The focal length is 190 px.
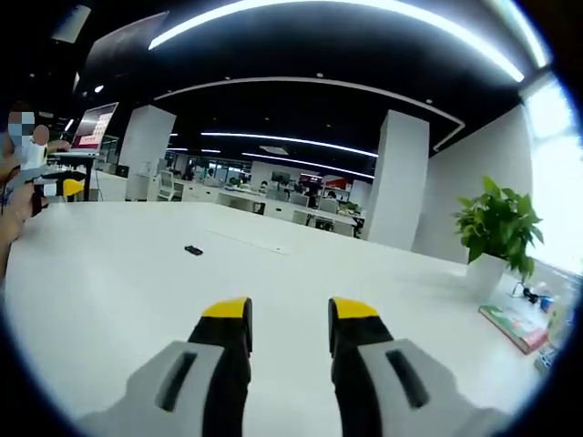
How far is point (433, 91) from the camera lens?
1.339 m

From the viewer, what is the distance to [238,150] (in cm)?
405.8

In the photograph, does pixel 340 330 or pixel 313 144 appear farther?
pixel 313 144

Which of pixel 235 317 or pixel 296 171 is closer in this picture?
pixel 235 317

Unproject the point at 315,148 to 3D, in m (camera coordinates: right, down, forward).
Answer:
(0.543, -1.466, 3.922)

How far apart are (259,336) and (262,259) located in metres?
0.248

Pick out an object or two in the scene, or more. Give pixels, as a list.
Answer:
- plant [499,228]

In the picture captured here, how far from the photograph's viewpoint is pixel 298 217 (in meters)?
2.408

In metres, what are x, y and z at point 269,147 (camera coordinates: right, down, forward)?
(-0.442, -1.479, 3.908)

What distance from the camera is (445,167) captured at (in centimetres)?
208.9

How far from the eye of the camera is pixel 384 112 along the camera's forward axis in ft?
7.206

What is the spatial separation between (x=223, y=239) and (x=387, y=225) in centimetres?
208.1

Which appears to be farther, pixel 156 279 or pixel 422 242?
pixel 422 242

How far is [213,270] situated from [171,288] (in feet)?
0.309

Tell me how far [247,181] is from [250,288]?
3.995 metres

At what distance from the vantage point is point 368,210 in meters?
2.497

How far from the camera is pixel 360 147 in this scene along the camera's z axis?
3582mm

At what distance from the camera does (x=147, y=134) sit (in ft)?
10.153
